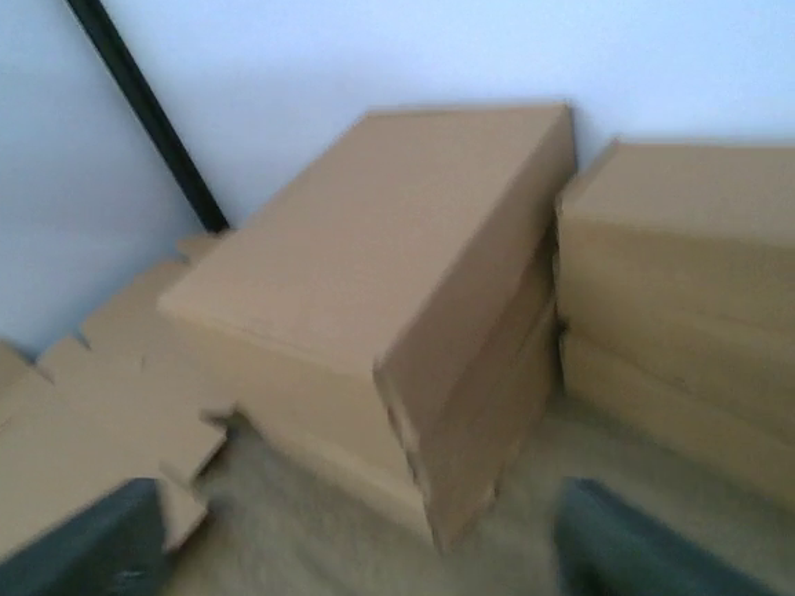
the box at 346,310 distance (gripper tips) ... 0.194 m
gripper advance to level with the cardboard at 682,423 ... 0.213 m
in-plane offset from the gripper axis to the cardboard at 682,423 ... right: 0.209 m, down: 0.136 m
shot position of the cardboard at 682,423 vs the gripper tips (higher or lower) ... higher
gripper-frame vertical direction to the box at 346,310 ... down
